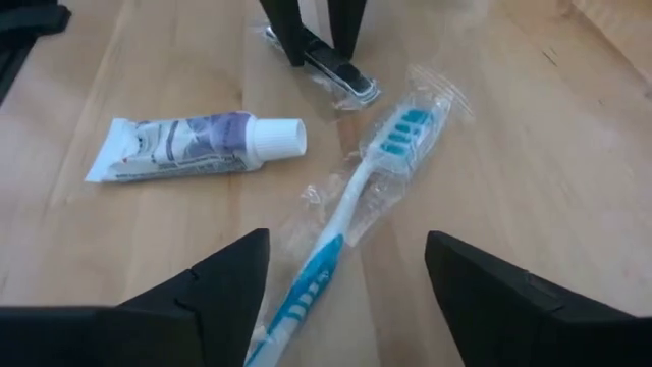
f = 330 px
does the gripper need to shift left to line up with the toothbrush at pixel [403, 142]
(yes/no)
No.
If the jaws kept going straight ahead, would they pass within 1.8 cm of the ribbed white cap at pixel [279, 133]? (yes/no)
No.
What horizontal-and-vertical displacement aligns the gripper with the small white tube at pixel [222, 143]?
5.1 cm left / 2.5 cm up.
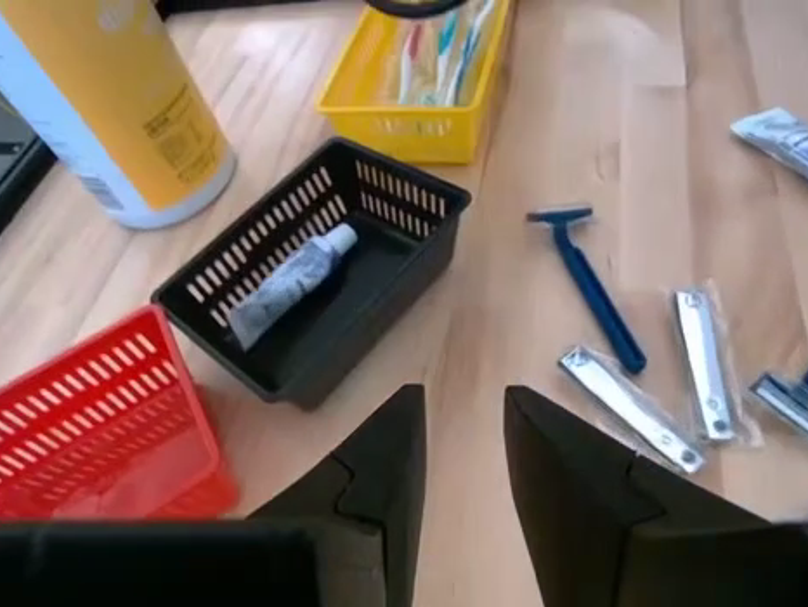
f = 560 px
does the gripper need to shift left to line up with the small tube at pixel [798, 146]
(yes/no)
No.
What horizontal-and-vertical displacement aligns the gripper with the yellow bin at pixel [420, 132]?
0.8 cm left / 4.3 cm up.
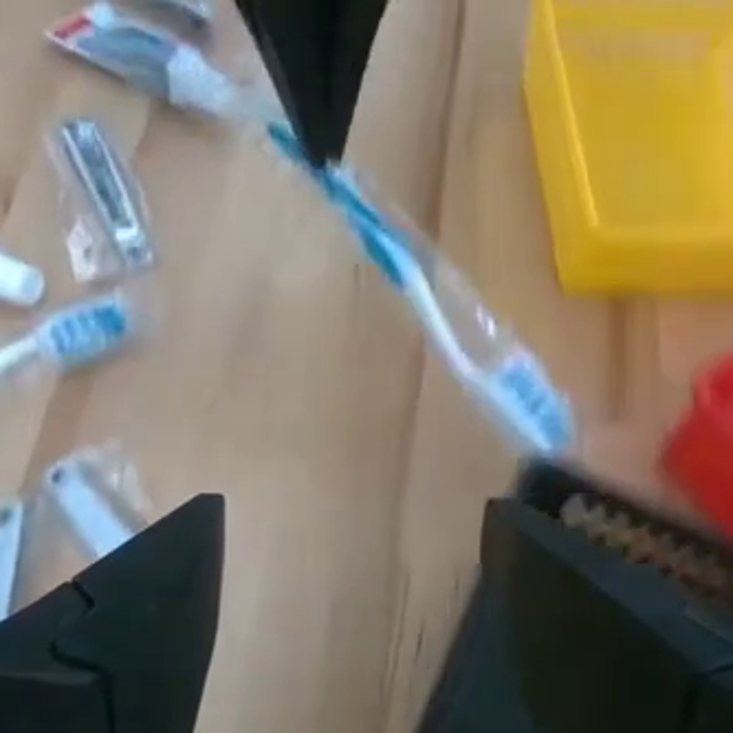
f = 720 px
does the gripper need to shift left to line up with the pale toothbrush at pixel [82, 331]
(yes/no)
Yes.
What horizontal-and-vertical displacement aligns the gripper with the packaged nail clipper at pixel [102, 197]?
9.5 cm left / 3.0 cm up.
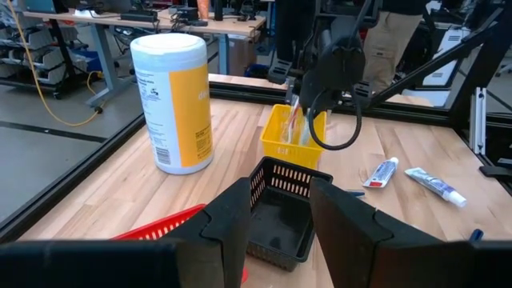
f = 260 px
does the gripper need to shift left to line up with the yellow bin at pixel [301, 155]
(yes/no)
No.
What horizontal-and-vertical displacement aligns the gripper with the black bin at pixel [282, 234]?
2.2 cm right / 18.3 cm down.
